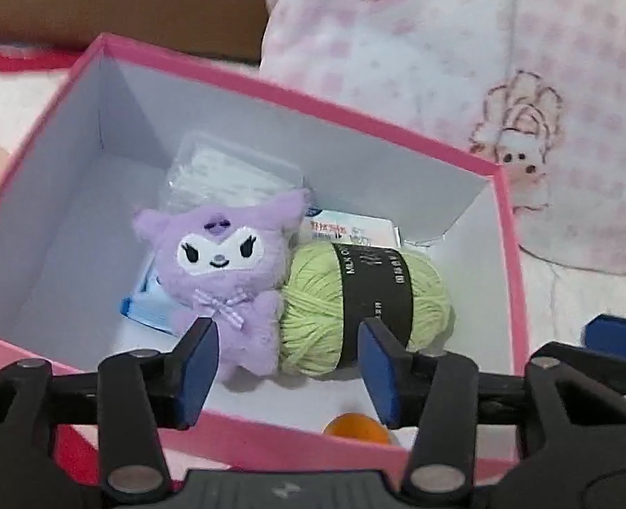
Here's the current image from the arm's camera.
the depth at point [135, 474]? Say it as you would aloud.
sixty-four millimetres
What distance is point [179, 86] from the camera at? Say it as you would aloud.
three hundred nine millimetres
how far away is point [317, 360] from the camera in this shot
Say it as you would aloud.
two hundred ninety-six millimetres
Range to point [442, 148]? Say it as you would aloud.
three hundred twenty-eight millimetres
